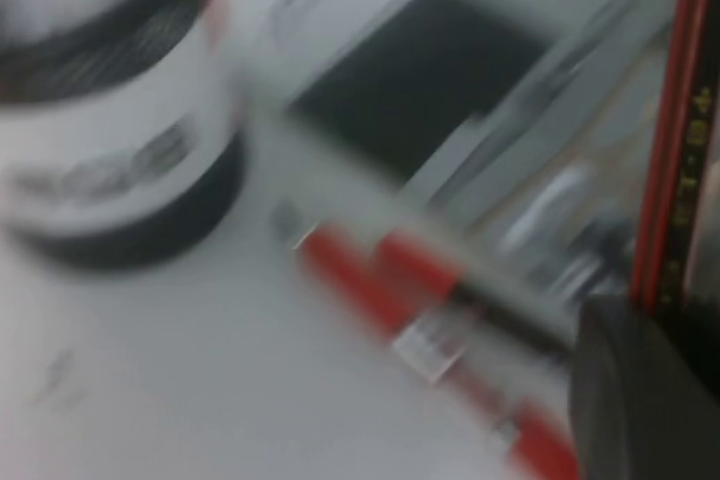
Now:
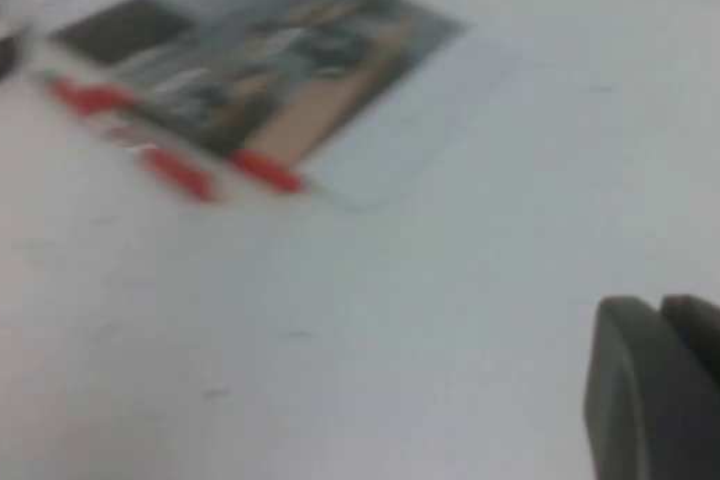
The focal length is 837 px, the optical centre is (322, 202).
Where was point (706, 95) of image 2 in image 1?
out of view
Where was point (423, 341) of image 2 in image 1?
out of view
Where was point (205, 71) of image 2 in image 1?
[587, 172]
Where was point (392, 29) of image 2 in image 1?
out of view
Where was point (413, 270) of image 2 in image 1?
out of view
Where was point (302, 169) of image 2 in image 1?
out of view
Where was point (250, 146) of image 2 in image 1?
hidden
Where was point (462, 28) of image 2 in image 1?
out of view
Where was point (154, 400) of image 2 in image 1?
out of view
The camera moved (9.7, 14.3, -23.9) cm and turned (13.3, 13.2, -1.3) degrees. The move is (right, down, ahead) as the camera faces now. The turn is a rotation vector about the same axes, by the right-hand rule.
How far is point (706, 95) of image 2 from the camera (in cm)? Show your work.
In image 1: out of view, so can't triangulate
Estimated depth ≈ 60.6 cm
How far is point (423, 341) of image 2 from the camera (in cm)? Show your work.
In image 1: out of view, so can't triangulate
Estimated depth ≈ 39.9 cm
